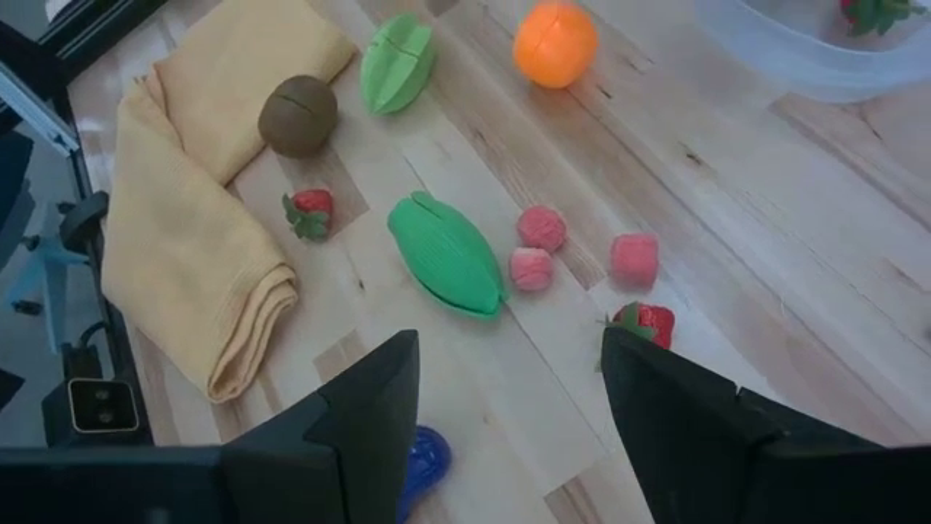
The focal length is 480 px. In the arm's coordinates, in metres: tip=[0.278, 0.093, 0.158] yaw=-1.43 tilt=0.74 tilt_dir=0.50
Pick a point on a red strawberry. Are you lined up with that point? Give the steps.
Red strawberry: at (655, 325)
Spot straight below the gripper: (581, 392)
Gap right in the picture: about 0.042 m
Gap up in the picture: about 0.030 m
Picture right, in the arm's axes = (cos(yaw), sin(yaw)) = (cos(-1.43), sin(-1.43)) = (0.140, -0.990)
Picture up, in the arm's axes = (-sin(yaw), cos(yaw)) = (0.990, 0.140)
Move = gap right * picture right + gap up * picture up = 0.042 * (0.140, -0.990) + 0.030 * (0.990, 0.140) = (0.036, -0.037) m
New position = tip + move = (0.278, 0.093) + (0.036, -0.037) = (0.314, 0.056) m
Distance to move = sqrt(0.036^2 + (-0.037)^2) = 0.052 m
Lined up (within 0.02 m)? 0.052 >= 0.02, so no
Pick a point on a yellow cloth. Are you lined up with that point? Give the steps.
Yellow cloth: at (198, 275)
Spot straight below the gripper: (581, 392)
Gap right in the picture: about -0.279 m
Gap up in the picture: about 0.088 m
Picture right, in the arm's axes = (cos(yaw), sin(yaw)) = (cos(-1.43), sin(-1.43)) = (0.140, -0.990)
Picture up, in the arm's axes = (-sin(yaw), cos(yaw)) = (0.990, 0.140)
Move = gap right * picture right + gap up * picture up = -0.279 * (0.140, -0.990) + 0.088 * (0.990, 0.140) = (0.048, 0.289) m
New position = tip + move = (0.278, 0.093) + (0.048, 0.289) = (0.326, 0.382) m
Distance to move = sqrt(0.048^2 + 0.289^2) = 0.293 m
Lined up (within 0.02 m)? 0.293 >= 0.02, so no
